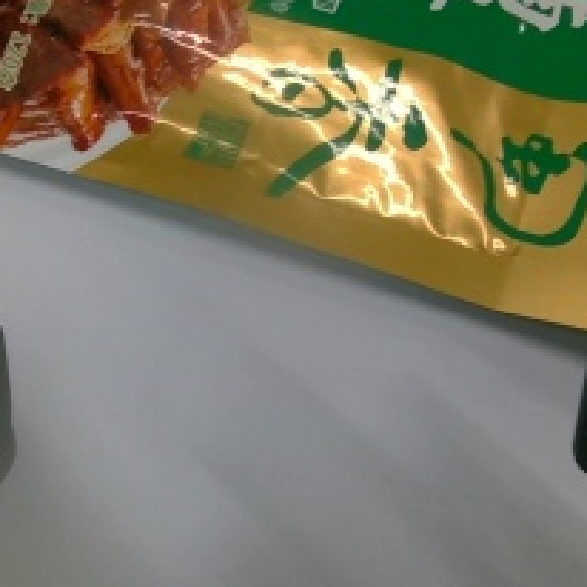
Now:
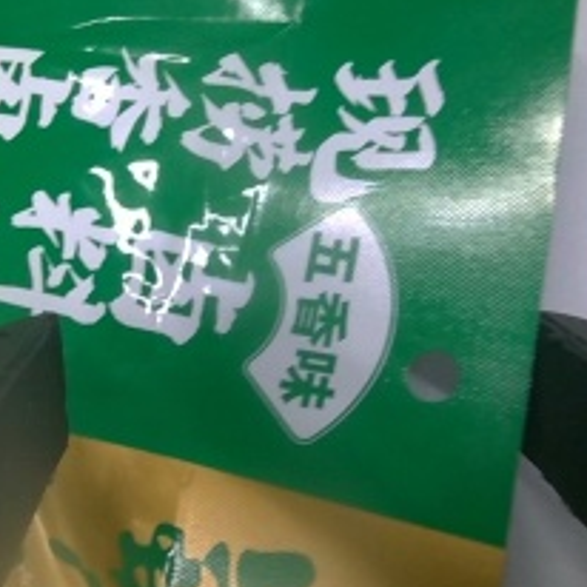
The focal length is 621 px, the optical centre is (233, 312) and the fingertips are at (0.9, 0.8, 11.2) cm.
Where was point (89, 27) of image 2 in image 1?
out of view
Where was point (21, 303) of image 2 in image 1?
out of view
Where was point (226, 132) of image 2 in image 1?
out of view
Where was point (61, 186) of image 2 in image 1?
out of view
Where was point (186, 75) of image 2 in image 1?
out of view
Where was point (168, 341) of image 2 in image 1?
[536, 29]
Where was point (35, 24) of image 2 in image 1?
out of view
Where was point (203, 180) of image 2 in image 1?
out of view
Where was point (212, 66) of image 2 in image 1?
out of view
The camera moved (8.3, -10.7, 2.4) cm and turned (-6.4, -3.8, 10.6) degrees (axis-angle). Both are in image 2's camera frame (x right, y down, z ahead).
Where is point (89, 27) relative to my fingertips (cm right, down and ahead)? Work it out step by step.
In image 1: out of view, so can't triangulate
Estimated depth ≈ 13.7 cm
Right of the camera = (x - centre x) · depth / focal length = (89 - 233) · 13.7 / 621 = -3.2 cm
Down from the camera = (y - centre y) · depth / focal length = (27 - 312) · 13.7 / 621 = -6.3 cm
From the fingertips = (right, down, depth) - fingertips = (-3.2, -6.3, 13.7) - (0.9, 0.8, 11.2) = (-4.1, -7.1, 2.5) cm
Between the fingers? no
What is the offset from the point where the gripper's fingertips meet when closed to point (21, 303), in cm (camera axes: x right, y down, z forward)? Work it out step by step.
In image 1: out of view, so can't triangulate
Estimated depth ≈ 12.0 cm
Right of the camera = (x - centre x) · depth / focal length = (21 - 233) · 12.0 / 621 = -4.1 cm
Down from the camera = (y - centre y) · depth / focal length = (303 - 312) · 12.0 / 621 = -0.2 cm
From the fingertips = (right, down, depth) - fingertips = (-4.1, -0.2, 12.0) - (0.9, 0.8, 11.2) = (-5.0, -1.0, 0.8) cm
Between the fingers? no
